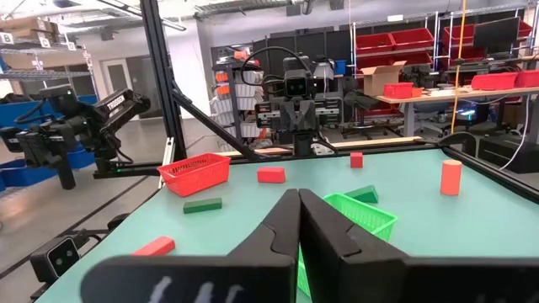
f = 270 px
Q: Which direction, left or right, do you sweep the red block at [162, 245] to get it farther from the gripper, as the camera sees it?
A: left
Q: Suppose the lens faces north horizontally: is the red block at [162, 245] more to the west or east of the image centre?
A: west
